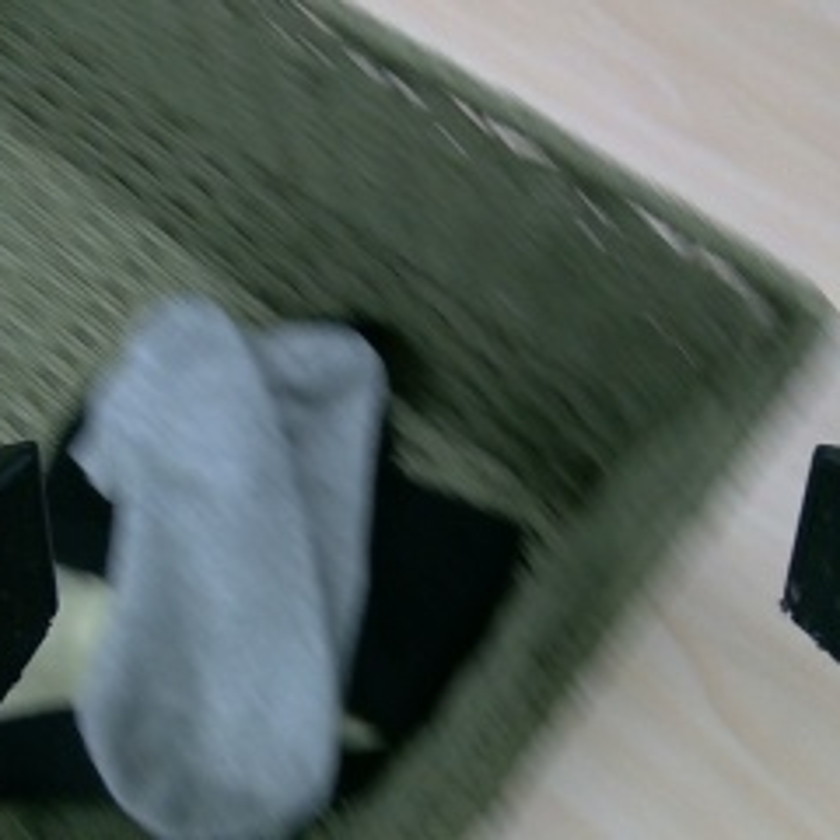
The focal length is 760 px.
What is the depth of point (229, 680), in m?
0.22
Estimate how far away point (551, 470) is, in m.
0.26
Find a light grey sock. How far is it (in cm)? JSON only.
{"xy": [225, 439], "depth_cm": 22.9}
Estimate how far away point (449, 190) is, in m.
0.20
